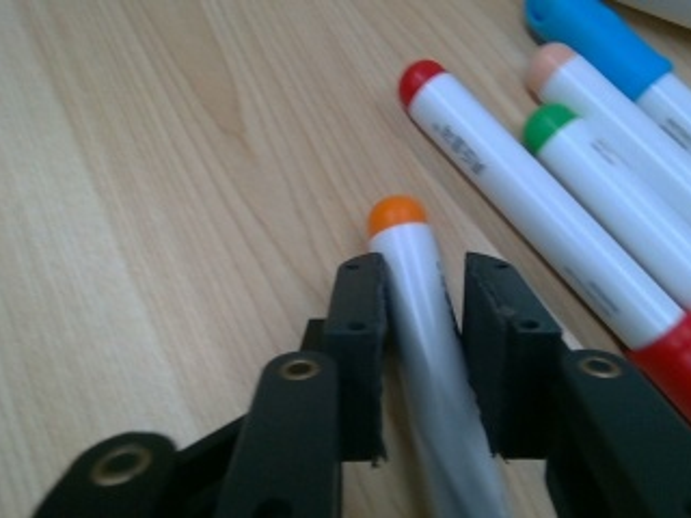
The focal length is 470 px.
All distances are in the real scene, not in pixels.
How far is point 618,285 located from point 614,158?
0.03m

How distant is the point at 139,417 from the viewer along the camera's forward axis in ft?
0.35

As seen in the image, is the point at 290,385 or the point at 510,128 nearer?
the point at 290,385

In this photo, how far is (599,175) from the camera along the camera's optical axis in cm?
10.9

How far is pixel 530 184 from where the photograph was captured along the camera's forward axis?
10.9cm

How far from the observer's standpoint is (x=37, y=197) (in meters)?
0.12

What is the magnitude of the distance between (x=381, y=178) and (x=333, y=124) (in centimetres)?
2.1

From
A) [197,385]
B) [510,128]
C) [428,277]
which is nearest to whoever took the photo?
[428,277]

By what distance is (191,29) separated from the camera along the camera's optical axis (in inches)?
5.64

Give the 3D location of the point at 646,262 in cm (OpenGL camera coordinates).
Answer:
(7.0, -0.1, -10.3)

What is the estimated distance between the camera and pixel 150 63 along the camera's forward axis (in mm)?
139

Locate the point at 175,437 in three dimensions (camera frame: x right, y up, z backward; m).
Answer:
(-0.037, -0.039, -0.105)

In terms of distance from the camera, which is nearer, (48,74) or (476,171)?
(476,171)

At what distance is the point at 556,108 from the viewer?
118 mm

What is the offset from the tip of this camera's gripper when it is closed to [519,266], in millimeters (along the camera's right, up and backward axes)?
(27, 5, -6)

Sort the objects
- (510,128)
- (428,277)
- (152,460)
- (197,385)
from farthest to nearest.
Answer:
(510,128), (197,385), (428,277), (152,460)

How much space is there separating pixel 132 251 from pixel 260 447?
0.08 metres

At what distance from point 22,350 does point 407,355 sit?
3.47 inches

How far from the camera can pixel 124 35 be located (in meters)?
0.14

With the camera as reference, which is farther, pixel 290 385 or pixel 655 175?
pixel 655 175

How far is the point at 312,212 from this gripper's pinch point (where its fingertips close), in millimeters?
34

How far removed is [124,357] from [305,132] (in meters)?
0.07

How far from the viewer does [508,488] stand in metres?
0.10

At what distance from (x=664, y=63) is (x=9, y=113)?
0.18 m

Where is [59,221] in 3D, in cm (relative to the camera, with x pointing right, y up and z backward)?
(-7.1, 0.9, -12.3)

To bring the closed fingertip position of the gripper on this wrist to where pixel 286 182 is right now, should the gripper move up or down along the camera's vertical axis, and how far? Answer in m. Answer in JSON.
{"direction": "up", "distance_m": 0.027}

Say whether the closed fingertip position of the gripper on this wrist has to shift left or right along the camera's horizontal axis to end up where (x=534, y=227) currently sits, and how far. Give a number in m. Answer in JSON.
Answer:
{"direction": "right", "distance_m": 0.028}
